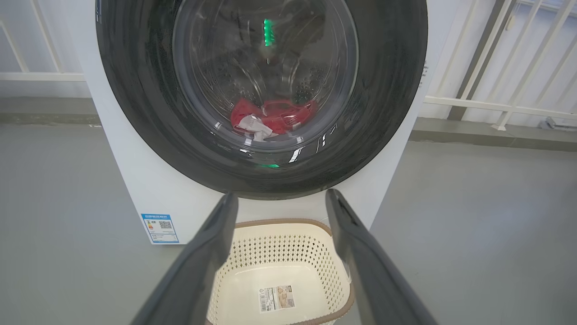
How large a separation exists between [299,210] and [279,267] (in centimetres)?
15.7

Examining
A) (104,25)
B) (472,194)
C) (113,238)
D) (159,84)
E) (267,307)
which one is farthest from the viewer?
(472,194)

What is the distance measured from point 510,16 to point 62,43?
199.7 centimetres

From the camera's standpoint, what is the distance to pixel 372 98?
350 mm

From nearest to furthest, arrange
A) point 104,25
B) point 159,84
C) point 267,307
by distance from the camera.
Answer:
1. point 104,25
2. point 159,84
3. point 267,307

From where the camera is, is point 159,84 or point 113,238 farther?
point 113,238

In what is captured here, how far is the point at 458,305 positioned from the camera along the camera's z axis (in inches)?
19.26

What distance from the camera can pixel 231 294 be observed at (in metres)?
0.482

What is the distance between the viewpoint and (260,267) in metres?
0.536

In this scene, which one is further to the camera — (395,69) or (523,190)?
(523,190)

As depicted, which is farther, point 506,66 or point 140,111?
point 506,66

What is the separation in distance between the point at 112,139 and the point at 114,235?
13.99 inches

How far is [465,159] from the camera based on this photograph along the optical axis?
108.6 cm

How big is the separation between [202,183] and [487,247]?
82.7 centimetres

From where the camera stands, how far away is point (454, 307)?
485mm

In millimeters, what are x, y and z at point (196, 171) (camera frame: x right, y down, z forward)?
(-164, 23, 395)

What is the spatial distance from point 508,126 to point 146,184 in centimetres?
183.1

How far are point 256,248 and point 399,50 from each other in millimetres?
486

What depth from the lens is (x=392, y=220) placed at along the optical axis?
2.319 feet

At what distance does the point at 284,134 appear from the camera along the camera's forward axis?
0.467 metres

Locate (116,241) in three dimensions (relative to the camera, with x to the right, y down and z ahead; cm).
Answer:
(-45.8, 22.3, 57.3)

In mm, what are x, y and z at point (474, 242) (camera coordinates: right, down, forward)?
(578, 257, 652)

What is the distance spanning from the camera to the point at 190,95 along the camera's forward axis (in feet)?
1.235
